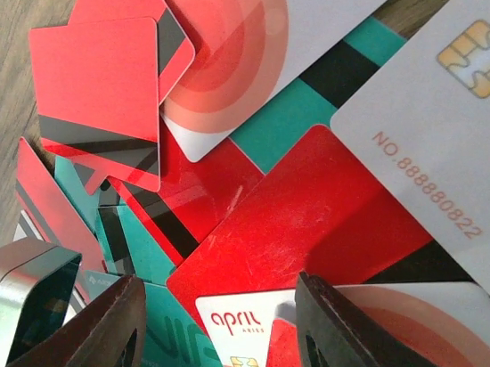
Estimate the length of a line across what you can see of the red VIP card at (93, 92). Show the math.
Actual size ≈ 5.5 cm
Edges: (92, 23), (96, 169)
Apparent size = sqrt((96 - 92)^2 + (169 - 23)^2) = 146 px
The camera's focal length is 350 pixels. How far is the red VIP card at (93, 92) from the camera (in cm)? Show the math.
Distance from the camera = focal length * actual size / apparent size = 350 * 5.5 / 146 = 13.2 cm
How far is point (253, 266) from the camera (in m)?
0.103
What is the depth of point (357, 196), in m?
0.078
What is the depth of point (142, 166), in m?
0.121
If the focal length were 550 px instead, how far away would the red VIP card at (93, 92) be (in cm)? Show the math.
Distance from the camera = focal length * actual size / apparent size = 550 * 5.5 / 146 = 20.7 cm
